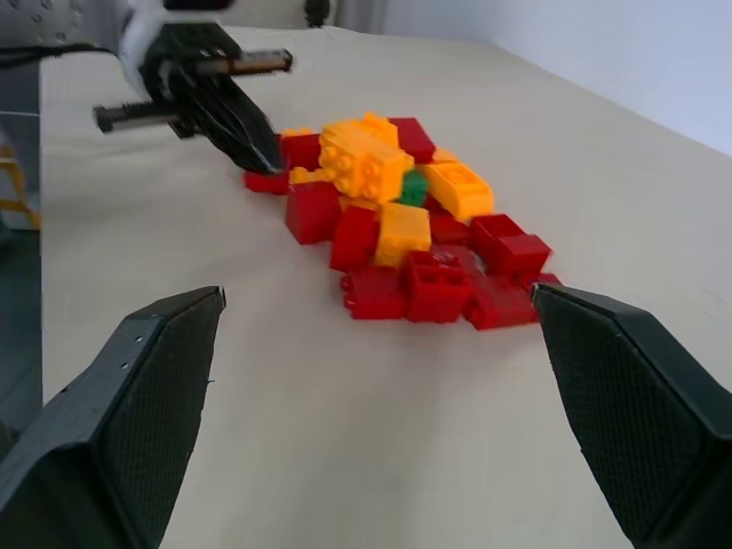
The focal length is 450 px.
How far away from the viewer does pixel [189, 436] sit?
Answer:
Somewhere near 8.0 cm.
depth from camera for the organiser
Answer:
The camera can't see the organiser from here.
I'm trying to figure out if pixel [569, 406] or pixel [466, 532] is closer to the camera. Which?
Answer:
Pixel [569, 406] is nearer.
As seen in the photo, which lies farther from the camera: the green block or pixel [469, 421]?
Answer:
The green block lies farther out.
